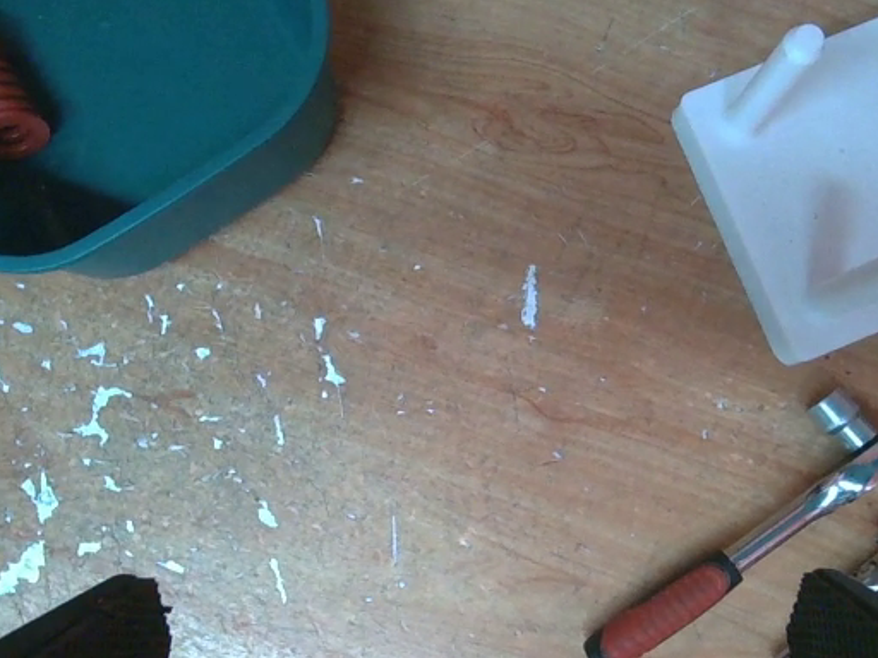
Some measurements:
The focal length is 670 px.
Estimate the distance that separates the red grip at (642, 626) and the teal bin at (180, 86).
around 29.7cm
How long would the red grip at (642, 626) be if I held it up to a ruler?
around 6.2cm
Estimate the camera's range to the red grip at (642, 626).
around 25.3cm
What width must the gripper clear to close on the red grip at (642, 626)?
around 1.5cm
